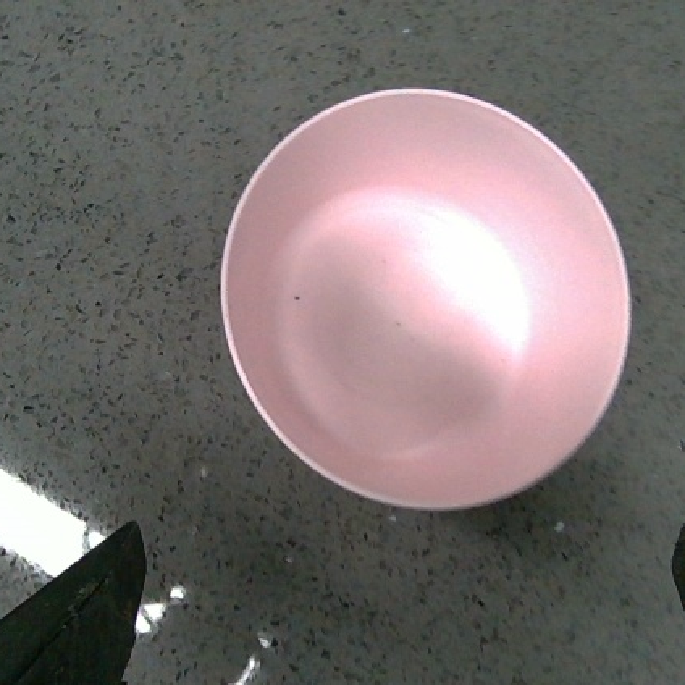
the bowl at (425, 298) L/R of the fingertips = right
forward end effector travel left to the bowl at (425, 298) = 14 cm
